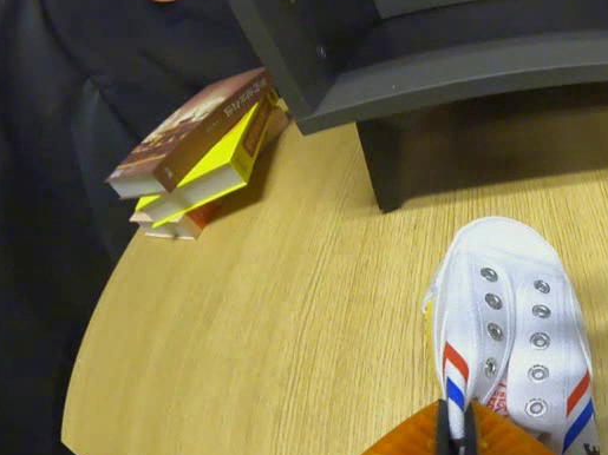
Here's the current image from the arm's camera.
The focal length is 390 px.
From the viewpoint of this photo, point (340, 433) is 0.206 m away.
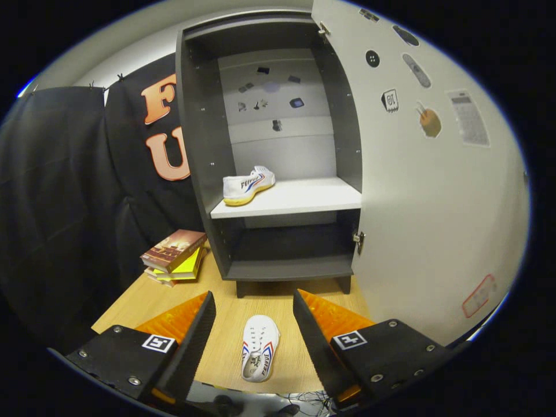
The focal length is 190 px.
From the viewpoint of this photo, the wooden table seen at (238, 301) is 0.464 m away.
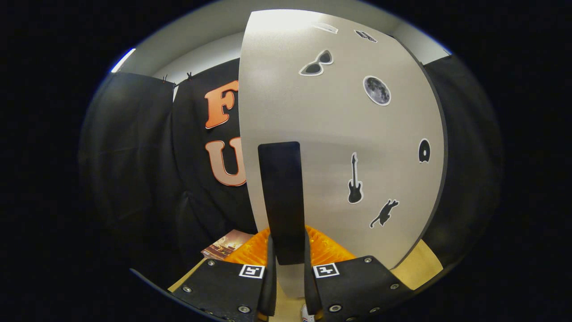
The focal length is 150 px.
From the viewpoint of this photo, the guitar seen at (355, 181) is 0.165 m away.
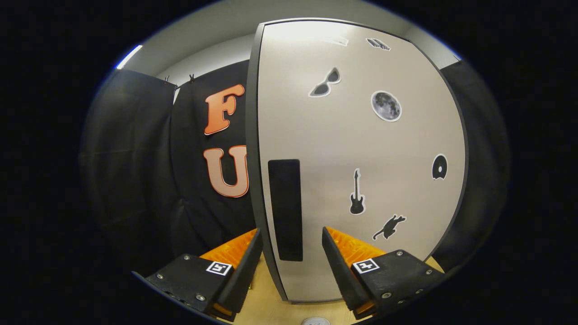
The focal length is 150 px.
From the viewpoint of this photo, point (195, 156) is 0.759 m away.
